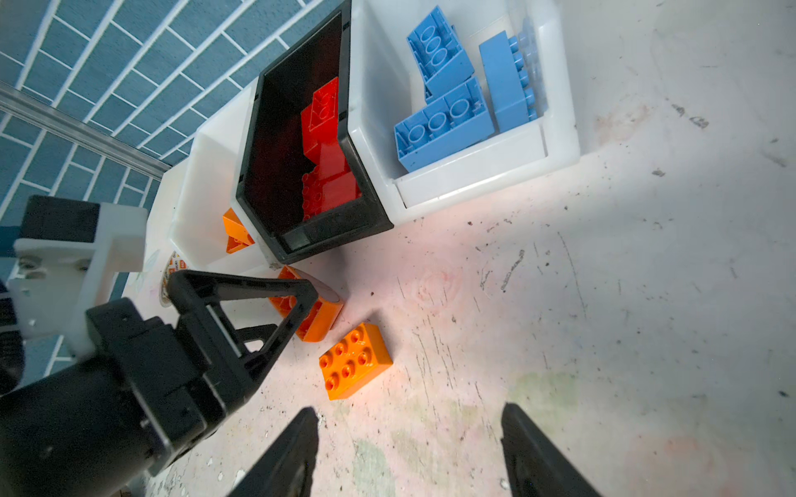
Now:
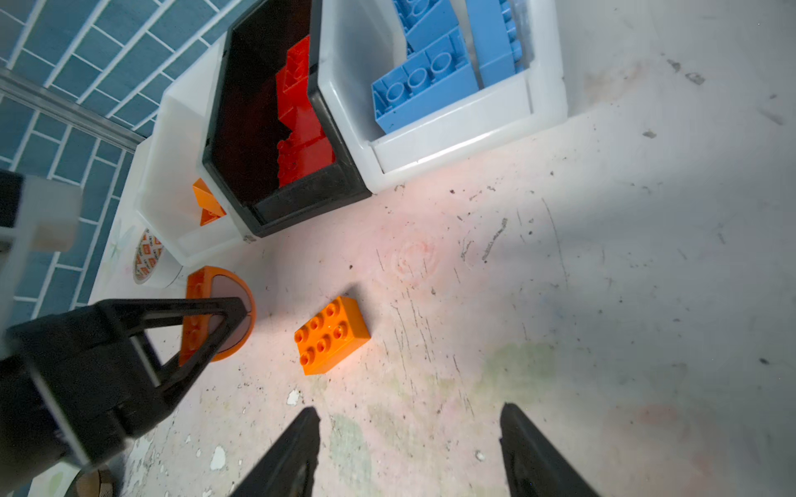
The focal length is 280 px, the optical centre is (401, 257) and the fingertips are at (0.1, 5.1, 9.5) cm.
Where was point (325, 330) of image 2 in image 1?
[349, 355]
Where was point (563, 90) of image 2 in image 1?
[575, 135]
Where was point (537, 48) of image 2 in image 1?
[550, 98]
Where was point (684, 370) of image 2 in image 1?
[704, 401]
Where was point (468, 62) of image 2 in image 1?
[485, 109]
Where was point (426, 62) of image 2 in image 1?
[445, 107]
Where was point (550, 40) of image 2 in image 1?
[561, 90]
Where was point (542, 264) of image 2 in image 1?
[560, 294]
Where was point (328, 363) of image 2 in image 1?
[352, 388]
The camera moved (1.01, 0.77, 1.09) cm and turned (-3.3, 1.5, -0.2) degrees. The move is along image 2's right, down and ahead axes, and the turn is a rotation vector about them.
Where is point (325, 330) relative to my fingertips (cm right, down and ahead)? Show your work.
Match in image 1: (349, 355)
Lens distortion: small
Without the rotation = (349, 355) rotated by (3.3, -1.5, 0.2) degrees = (342, 337)
Disparity in x = 342 - 325 = 17 px
Pixels from centre = 342 - 401 = -59 px
Depth = (focal length × move right - pixels from centre × move ahead) / disparity = (280 × 1.01 - (-59) × 1.09) / 17 = (282.8 - (-64.31)) / 17 = 347.11 / 17 = 20.4 cm
Right of the camera ≈ -5.5 cm
Down from the camera ≈ 5.0 cm
Offset = (right, down, depth) - fingertips = (-5.5, 5.0, 20.4) - (0.1, 5.1, 9.5) = (-5.6, -0.1, 10.9) cm
Would closing now pinch that exact spot? no
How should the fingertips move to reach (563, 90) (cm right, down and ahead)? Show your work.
Match in image 1: (575, 135)
Lens distortion: small
Without the rotation = (575, 135) rotated by (3.3, -1.5, 0.2) degrees = (570, 118)
Disparity in y = 118 - 90 = 28 px
Pixels from centre = 118 - 257 = -139 px
Depth = (focal length × move down - pixels from centre × move ahead) / disparity = (280 × 0.77 - (-139) × 1.09) / 28 = (215.6 - (-151.51)) / 28 = 367.11 / 28 = 13.1 cm
Right of the camera ≈ 7.6 cm
Down from the camera ≈ -7.3 cm
Offset = (right, down, depth) - fingertips = (7.6, -7.3, 13.1) - (0.1, 5.1, 9.5) = (7.5, -12.4, 3.6) cm
Would closing now pinch that exact spot? no
